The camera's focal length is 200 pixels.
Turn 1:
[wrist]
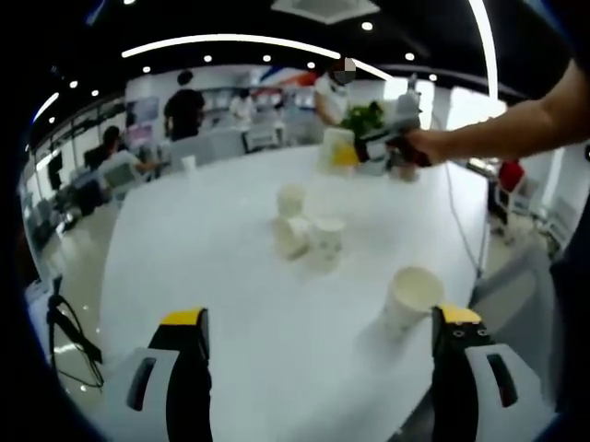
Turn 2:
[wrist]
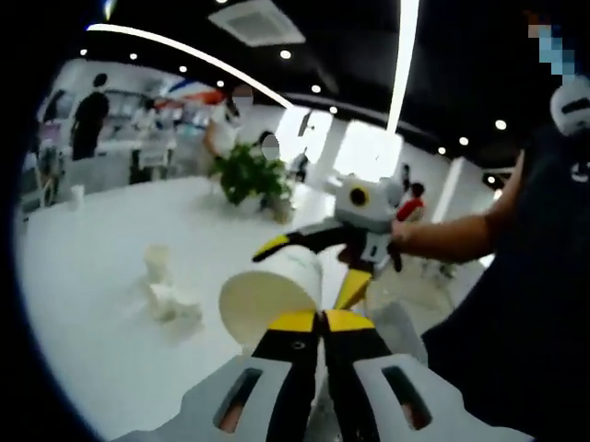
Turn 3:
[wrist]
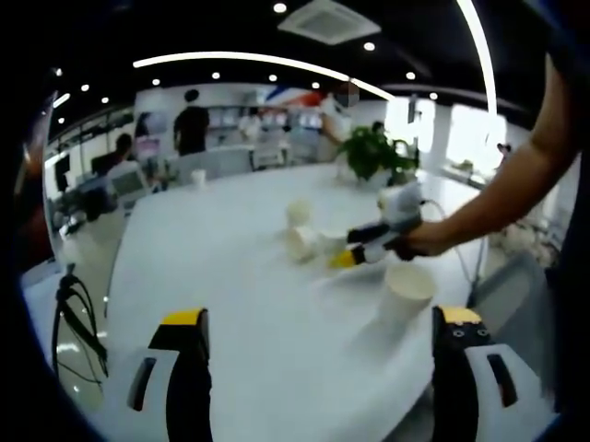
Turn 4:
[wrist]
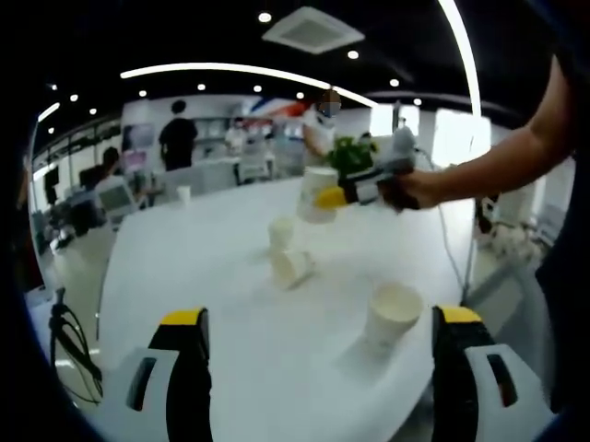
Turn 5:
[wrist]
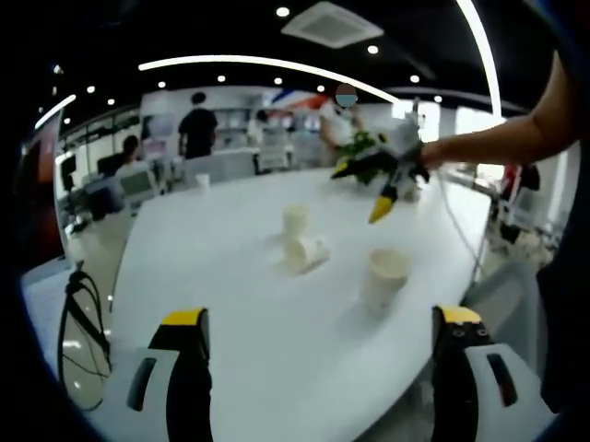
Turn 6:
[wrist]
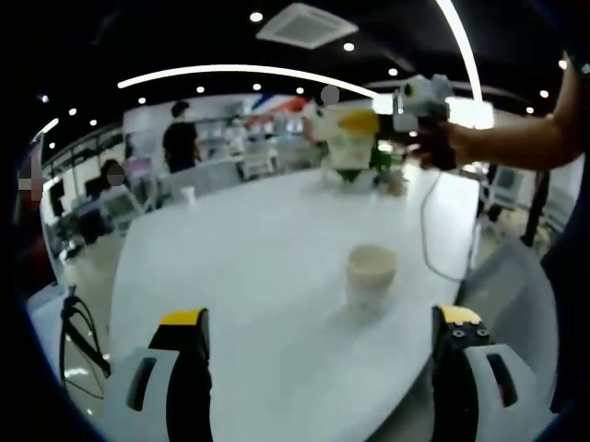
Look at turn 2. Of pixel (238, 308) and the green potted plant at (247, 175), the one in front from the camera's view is pixel (238, 308).
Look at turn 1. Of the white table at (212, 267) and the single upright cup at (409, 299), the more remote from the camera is the white table.
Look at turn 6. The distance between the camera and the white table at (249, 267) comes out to 0.470 metres.
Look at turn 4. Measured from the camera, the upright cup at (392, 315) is 0.201 metres away.
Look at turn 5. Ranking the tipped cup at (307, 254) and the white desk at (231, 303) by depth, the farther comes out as the tipped cup.
